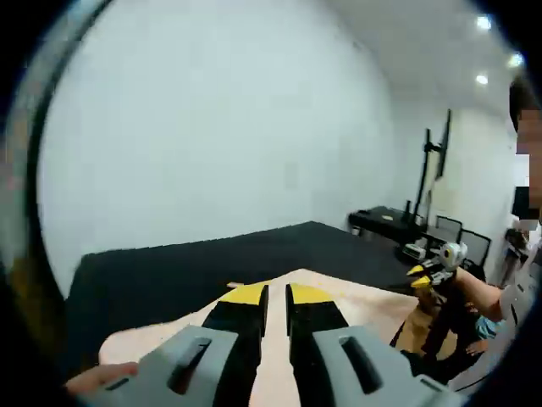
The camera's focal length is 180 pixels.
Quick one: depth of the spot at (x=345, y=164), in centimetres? Roughly 120 cm.
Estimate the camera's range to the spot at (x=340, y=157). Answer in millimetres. Roughly 1130 mm.
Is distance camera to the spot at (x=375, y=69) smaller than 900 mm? No.
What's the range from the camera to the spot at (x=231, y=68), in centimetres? Roughly 54 cm.
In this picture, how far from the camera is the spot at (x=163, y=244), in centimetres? Roughly 54 cm.
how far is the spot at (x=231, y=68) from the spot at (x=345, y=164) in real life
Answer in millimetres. Roughly 979 mm.
